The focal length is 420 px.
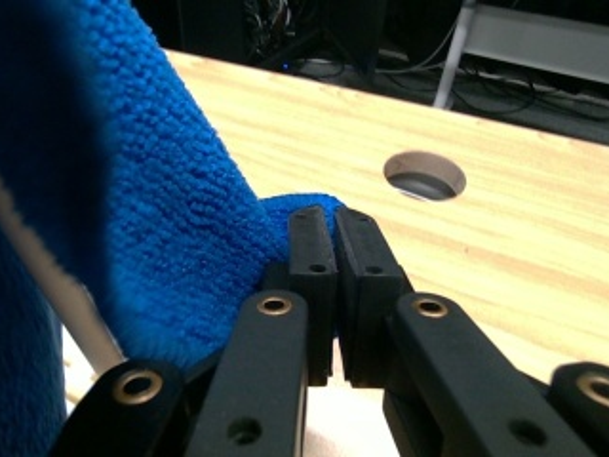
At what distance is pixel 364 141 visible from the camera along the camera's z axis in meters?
0.28

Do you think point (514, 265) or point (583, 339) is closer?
point (583, 339)

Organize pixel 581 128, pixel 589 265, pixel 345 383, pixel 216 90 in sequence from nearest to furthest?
pixel 345 383 → pixel 589 265 → pixel 216 90 → pixel 581 128

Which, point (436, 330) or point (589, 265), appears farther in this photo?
point (589, 265)

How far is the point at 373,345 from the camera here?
82 millimetres

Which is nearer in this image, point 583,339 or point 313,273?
point 313,273

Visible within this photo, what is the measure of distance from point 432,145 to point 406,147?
1.9cm

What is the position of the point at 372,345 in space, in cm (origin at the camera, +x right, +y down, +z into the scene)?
(1.3, 2.3, 8.2)

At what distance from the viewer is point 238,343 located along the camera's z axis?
6.3cm

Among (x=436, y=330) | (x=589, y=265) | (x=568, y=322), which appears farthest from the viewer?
(x=589, y=265)

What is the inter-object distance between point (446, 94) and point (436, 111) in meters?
1.23

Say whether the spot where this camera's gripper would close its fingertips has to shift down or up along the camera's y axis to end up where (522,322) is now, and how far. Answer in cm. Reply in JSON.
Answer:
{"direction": "down", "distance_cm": 3.5}

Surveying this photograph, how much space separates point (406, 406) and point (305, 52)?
6.179ft

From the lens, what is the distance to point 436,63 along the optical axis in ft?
5.59

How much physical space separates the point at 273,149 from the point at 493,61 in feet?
5.71

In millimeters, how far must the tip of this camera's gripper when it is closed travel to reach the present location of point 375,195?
138

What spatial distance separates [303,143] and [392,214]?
3.32 inches

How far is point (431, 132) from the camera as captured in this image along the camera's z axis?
292 millimetres

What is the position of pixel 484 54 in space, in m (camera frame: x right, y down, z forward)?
(0.582, -0.564, 1.344)

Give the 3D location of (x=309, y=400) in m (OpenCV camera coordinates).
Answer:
(0.002, 0.066, 0.158)

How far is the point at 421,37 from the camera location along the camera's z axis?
67.40 inches

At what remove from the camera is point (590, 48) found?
3.953 feet

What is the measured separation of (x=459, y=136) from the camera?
0.29m

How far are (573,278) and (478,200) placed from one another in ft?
0.21

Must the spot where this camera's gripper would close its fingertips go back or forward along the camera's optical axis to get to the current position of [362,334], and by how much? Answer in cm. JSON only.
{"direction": "back", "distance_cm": 3.2}

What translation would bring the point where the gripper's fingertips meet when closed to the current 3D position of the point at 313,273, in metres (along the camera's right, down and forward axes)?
(-0.004, 0.002, -0.033)

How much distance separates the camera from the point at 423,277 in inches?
7.96
